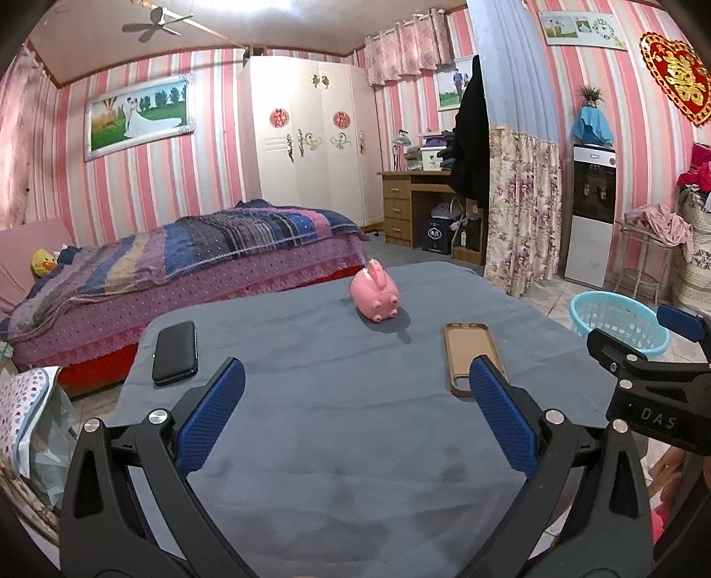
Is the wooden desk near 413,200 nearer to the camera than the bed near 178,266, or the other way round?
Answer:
bed
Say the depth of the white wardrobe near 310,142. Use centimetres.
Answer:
259.8
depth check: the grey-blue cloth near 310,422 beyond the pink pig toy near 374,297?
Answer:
No.
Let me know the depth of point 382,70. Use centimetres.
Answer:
253.0
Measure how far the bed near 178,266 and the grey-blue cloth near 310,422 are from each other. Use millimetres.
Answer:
1038
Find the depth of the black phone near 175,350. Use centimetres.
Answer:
37.3
